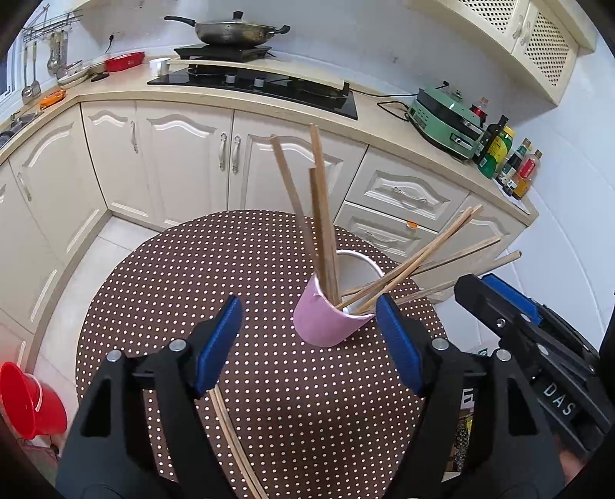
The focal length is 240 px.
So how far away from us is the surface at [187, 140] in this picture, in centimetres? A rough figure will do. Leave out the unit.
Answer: 66
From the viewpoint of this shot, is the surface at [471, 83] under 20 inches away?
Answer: No
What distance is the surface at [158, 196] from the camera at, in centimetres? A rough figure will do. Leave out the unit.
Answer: 87
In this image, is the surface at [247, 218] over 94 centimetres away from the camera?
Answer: No
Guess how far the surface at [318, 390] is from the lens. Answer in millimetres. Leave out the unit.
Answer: 237
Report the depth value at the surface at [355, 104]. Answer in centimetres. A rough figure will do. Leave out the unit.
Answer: 75
